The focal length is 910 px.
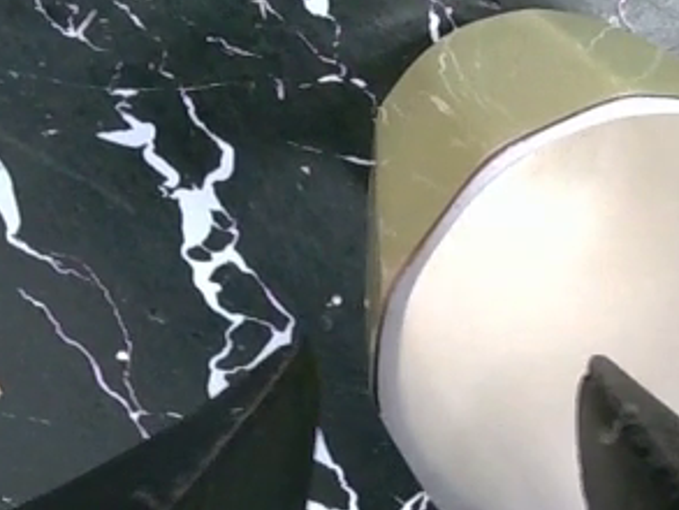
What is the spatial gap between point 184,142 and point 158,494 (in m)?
0.16

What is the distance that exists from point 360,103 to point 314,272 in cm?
4.9

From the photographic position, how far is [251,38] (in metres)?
0.23

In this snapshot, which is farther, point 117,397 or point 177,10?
point 117,397

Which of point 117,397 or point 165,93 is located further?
point 117,397

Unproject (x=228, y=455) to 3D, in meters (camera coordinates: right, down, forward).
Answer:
(-0.011, 0.021, 0.097)

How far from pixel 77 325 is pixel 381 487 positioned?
10.3cm

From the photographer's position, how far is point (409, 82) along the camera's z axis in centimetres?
21.9

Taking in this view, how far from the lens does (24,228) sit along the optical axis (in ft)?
0.81

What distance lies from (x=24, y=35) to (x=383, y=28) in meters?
0.09

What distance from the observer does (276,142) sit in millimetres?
237

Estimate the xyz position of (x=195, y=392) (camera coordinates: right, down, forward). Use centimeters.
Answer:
(-4.0, 3.9, 26.8)

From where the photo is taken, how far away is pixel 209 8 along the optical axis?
0.732ft

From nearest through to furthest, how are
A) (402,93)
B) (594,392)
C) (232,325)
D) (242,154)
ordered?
(594,392) < (402,93) < (242,154) < (232,325)

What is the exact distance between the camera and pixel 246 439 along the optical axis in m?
0.10

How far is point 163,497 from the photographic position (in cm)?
8.6

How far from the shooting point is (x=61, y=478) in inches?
10.98

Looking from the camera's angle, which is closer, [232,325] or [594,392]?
[594,392]

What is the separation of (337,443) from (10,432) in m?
0.09

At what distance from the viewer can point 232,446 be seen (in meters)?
0.10

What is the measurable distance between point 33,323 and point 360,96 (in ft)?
0.35

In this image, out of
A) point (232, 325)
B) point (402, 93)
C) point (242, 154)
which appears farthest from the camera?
point (232, 325)

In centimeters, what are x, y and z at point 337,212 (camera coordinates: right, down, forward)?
(0.0, -1.2, 24.6)
